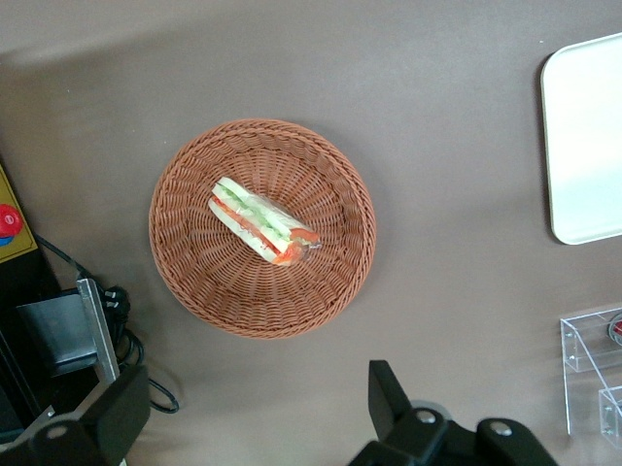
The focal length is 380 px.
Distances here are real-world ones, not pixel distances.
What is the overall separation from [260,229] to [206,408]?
366 millimetres

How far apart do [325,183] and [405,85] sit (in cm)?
16.5

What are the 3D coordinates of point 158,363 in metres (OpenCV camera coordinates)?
(-0.246, 0.200, 0.597)

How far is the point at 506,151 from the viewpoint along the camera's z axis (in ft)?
1.682

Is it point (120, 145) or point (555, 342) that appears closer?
point (120, 145)

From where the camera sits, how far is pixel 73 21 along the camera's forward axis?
0.473m

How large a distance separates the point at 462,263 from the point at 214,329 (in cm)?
38.7

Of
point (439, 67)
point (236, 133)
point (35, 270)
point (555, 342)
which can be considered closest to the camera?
point (236, 133)

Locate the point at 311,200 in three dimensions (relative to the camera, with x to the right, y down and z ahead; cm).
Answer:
(-0.3, -5.1, 51.3)

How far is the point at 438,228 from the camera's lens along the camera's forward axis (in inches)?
21.28

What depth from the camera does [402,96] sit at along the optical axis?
0.495m

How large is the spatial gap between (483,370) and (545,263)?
19.4 centimetres

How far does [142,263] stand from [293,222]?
260mm

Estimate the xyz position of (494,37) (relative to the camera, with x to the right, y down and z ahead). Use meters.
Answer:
(0.230, -0.256, 0.477)

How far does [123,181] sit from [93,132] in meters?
0.073

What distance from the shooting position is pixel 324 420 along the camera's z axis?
2.048 feet

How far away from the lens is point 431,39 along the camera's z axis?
47.7 centimetres

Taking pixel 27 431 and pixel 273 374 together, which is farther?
pixel 273 374

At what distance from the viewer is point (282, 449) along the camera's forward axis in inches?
25.18

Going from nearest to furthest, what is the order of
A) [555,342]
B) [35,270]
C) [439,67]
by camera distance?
[439,67] → [35,270] → [555,342]

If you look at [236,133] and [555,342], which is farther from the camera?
[555,342]

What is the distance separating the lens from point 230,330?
525mm

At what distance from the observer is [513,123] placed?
0.503 metres
